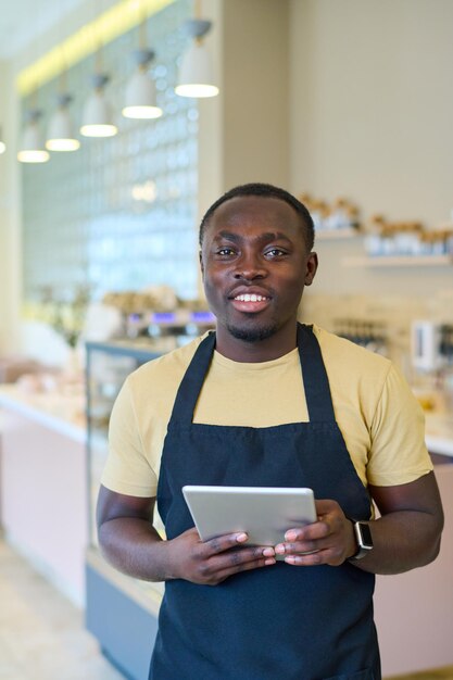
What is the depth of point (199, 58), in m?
4.309
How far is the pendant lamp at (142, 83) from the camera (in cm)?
469.1
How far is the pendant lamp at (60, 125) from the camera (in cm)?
546.9
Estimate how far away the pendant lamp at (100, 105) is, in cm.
514.1
